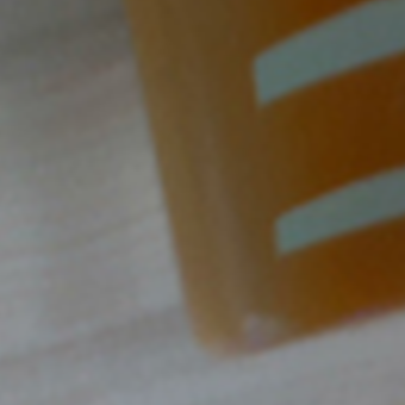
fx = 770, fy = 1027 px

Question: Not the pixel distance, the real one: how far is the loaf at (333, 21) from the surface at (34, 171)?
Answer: A straight line from the loaf at (333, 21) to the surface at (34, 171) would be 5.1 centimetres long.

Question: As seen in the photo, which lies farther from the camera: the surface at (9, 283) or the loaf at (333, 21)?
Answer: Comparing the surface at (9, 283) with the loaf at (333, 21), the object at greater depth is the surface at (9, 283).

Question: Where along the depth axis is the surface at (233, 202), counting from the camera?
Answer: Measured from the camera, the surface at (233, 202) is 8.6 centimetres away.

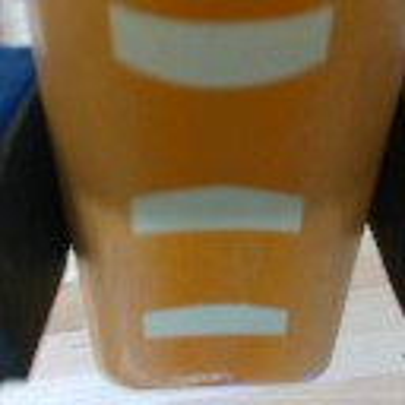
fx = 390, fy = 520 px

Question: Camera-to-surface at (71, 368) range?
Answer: Seen from the camera, the surface at (71, 368) lies at a depth of 32.1 centimetres.

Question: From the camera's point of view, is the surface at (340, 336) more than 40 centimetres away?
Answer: No.

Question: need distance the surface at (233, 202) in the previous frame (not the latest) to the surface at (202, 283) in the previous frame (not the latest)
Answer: The 3D distance between the surface at (233, 202) in the previous frame (not the latest) and the surface at (202, 283) in the previous frame (not the latest) comes to 1.2 centimetres.

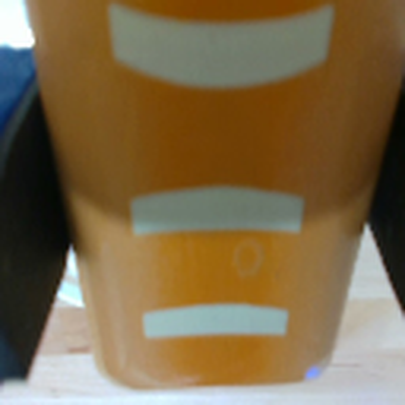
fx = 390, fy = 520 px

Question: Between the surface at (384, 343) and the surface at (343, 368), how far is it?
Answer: Going straight from the surface at (343, 368) to the surface at (384, 343) covers 3.3 centimetres.

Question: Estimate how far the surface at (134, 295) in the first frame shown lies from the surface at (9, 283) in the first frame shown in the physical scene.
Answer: distance from the surface at (9, 283) in the first frame shown to the surface at (134, 295) in the first frame shown is roughly 1.9 centimetres

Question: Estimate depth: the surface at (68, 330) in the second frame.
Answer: The z-distance from the camera to the surface at (68, 330) in the second frame is 30.4 centimetres.

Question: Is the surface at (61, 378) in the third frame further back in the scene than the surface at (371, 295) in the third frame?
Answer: Yes.

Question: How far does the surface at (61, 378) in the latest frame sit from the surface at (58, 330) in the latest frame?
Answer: Going straight from the surface at (58, 330) in the latest frame to the surface at (61, 378) in the latest frame covers 4.0 centimetres.

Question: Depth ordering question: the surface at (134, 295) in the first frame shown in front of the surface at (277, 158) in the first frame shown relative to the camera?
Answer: No.

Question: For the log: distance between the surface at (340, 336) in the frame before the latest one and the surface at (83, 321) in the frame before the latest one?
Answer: The distance separating the surface at (340, 336) in the frame before the latest one and the surface at (83, 321) in the frame before the latest one is roughly 20.0 centimetres.

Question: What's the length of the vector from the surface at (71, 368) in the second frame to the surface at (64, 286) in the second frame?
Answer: From the surface at (71, 368) in the second frame to the surface at (64, 286) in the second frame it is 6.6 centimetres.

